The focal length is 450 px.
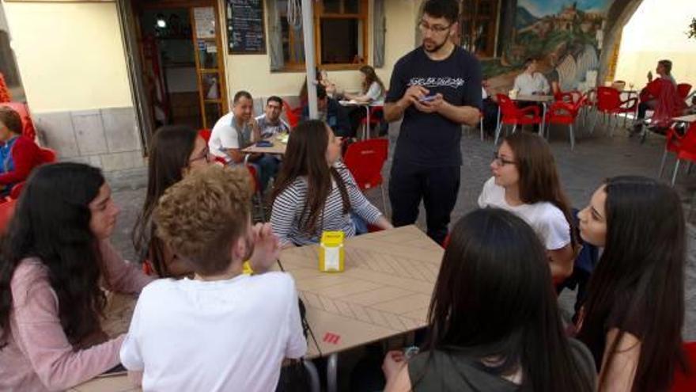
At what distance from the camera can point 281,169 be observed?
2.44 meters

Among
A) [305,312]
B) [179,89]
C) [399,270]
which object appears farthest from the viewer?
[179,89]

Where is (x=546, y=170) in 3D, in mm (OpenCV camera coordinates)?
(944, -120, 2141)

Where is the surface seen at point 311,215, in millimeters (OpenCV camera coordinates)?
(-193, 100, 2367)

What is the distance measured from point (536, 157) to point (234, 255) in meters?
1.55

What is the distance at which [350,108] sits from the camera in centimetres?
745

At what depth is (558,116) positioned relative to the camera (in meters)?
7.24

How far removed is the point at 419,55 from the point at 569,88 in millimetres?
9628

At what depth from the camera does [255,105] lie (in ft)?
24.1

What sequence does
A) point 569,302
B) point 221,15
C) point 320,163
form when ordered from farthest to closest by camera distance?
point 221,15 → point 569,302 → point 320,163

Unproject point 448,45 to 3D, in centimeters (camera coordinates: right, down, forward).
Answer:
(59, -88, 264)

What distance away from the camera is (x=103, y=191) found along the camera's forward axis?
154cm

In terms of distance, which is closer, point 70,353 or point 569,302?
point 70,353

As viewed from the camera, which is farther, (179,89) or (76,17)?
(179,89)

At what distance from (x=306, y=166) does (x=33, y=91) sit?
5.22 meters

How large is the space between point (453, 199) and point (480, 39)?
824cm

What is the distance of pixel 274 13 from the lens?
23.5 ft

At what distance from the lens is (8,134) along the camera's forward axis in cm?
376

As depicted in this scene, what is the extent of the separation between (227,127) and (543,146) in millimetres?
3336

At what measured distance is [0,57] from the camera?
294 inches

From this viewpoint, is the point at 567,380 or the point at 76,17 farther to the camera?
the point at 76,17

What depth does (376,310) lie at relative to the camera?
165cm

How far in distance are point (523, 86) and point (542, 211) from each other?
7.27m
